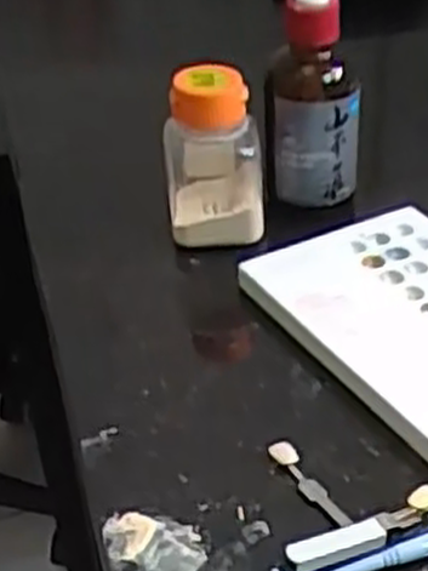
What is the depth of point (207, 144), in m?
0.41
